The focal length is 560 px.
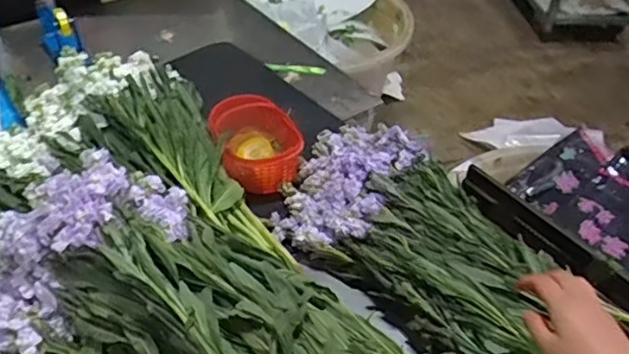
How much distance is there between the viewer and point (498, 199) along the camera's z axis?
90.9cm

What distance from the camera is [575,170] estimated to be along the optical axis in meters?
1.417

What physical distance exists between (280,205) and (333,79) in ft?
1.401

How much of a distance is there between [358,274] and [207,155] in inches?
12.22

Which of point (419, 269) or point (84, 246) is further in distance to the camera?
point (419, 269)

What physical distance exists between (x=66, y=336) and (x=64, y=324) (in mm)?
15

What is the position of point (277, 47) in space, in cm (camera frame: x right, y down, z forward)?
(-9.7, -34.0, 147.7)

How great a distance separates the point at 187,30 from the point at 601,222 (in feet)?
4.016

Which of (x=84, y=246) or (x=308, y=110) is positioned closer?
(x=84, y=246)

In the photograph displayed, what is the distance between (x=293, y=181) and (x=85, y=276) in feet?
1.419

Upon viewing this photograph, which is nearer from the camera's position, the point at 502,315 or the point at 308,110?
the point at 502,315

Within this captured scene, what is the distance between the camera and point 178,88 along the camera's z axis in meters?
1.070

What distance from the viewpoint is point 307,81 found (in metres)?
1.253

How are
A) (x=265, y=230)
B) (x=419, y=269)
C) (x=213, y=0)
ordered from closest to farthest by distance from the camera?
1. (x=419, y=269)
2. (x=265, y=230)
3. (x=213, y=0)

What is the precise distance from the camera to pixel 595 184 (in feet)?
4.483

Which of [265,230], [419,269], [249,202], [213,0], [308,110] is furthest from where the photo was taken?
[213,0]

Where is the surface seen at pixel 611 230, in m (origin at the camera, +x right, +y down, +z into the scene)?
(0.677, 0.123, 1.281)

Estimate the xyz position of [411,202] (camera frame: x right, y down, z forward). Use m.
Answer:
(0.149, 0.039, 0.862)

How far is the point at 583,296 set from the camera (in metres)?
0.586

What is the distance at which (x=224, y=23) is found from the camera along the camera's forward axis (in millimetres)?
1585

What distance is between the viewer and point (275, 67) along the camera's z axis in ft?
4.339

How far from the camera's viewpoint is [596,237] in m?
1.305

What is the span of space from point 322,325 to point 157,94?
58.7 cm
